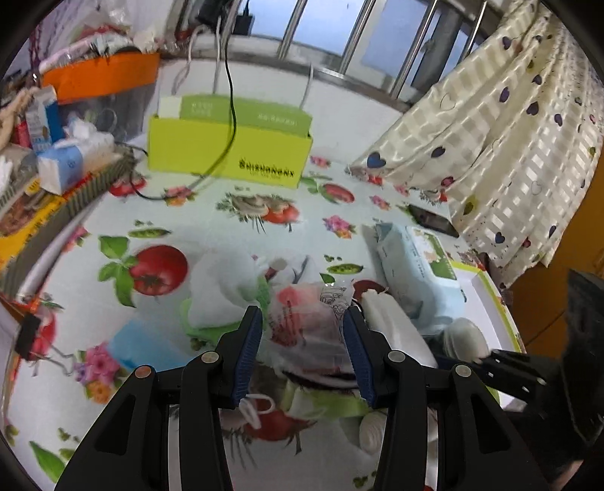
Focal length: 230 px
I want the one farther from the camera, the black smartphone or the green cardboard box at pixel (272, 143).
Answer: the black smartphone
